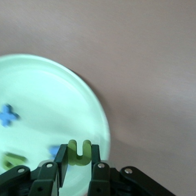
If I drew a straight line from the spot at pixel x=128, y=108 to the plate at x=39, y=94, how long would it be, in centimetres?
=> 11.6 centimeters
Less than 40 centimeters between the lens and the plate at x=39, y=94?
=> Yes
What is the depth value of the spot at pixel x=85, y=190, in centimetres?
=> 19.9 centimeters
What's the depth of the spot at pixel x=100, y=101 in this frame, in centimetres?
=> 20.5 centimeters
